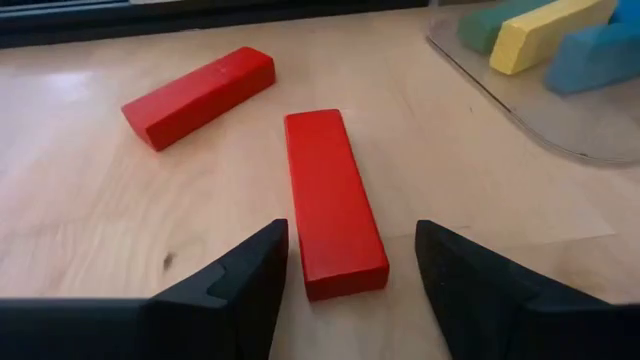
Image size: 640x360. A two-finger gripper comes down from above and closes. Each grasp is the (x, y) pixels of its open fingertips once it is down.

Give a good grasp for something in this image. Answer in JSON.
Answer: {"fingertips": [[118, 131], [284, 72]]}

